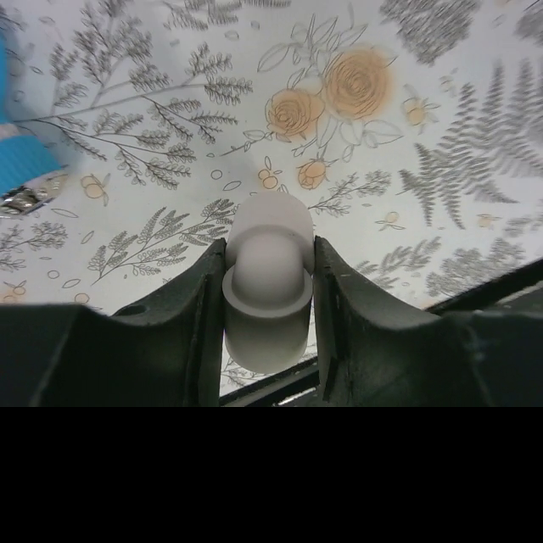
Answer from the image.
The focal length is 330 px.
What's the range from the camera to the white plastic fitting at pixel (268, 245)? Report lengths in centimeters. about 12.1 cm
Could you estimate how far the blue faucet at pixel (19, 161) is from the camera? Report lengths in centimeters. about 14.6 cm
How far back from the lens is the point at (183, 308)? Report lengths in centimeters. about 7.5 cm
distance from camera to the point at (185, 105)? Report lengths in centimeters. about 17.9 cm
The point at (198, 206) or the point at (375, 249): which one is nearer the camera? the point at (198, 206)
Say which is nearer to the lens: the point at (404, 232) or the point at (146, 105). the point at (146, 105)
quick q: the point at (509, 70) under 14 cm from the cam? no
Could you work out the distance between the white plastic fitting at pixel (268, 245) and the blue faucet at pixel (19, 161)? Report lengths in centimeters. about 12.0 cm
